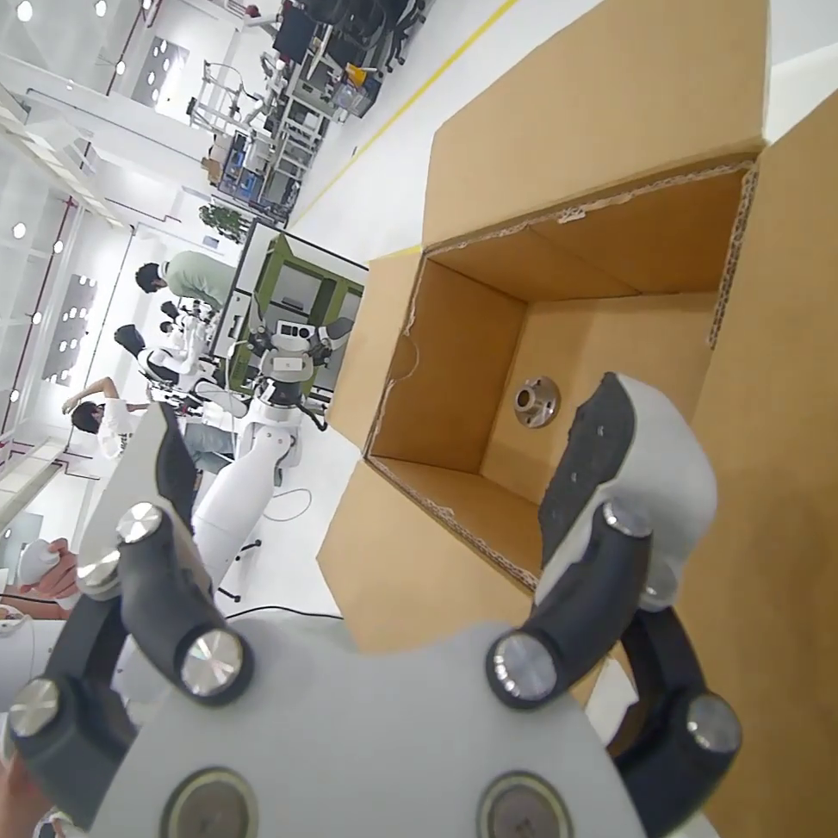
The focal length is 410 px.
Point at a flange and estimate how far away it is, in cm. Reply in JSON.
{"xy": [534, 400], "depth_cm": 42.2}
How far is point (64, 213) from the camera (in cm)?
573.5
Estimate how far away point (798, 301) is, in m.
0.135
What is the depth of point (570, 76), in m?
0.253
